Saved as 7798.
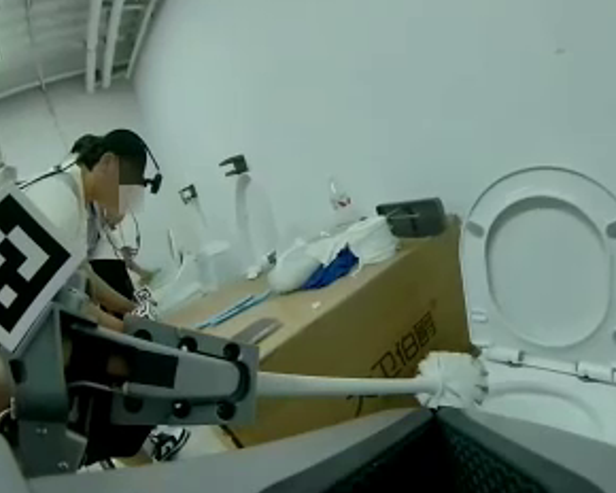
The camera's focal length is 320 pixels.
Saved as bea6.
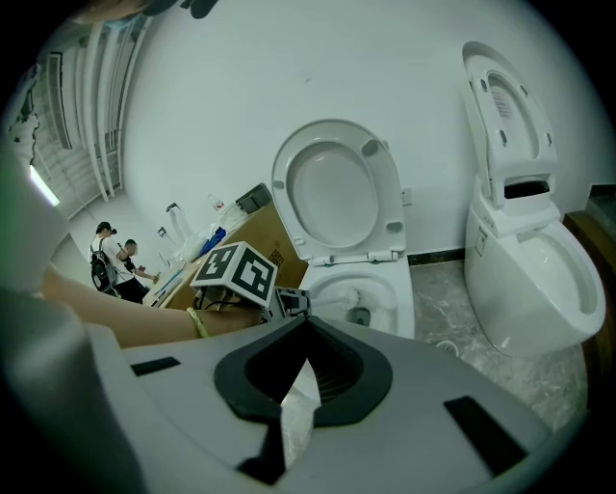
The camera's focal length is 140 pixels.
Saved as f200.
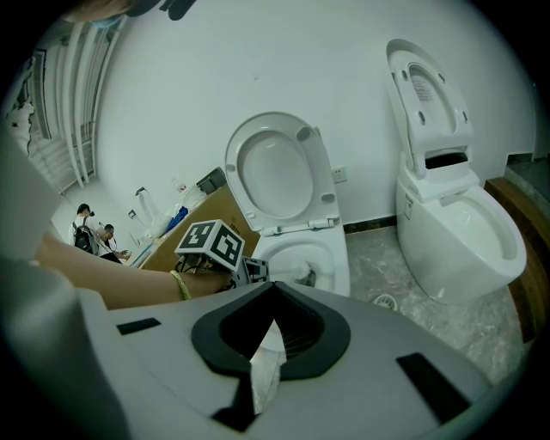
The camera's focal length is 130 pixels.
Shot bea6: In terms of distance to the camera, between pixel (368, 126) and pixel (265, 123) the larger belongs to pixel (265, 123).
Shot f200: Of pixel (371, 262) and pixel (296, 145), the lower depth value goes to pixel (296, 145).
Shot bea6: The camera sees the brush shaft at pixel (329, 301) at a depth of 20.4 in.
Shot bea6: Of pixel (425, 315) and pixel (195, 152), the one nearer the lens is pixel (425, 315).
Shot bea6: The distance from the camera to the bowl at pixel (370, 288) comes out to 18.3 in.
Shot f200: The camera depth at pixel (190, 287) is 5.8 in.
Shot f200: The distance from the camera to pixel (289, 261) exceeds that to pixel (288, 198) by 4.2 in.
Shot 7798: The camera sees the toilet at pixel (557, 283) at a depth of 17.6 in.
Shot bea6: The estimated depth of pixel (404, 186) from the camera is 21.2 in.
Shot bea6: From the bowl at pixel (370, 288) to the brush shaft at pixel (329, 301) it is 6.2 in.
